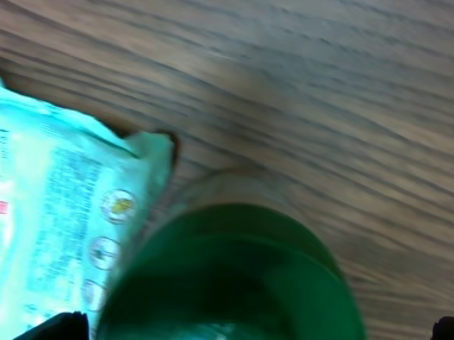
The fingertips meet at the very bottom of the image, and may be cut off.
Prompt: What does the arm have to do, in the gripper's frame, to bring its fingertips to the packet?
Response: Approximately 0.074 meters left, 0.017 meters up and 0.054 meters forward.

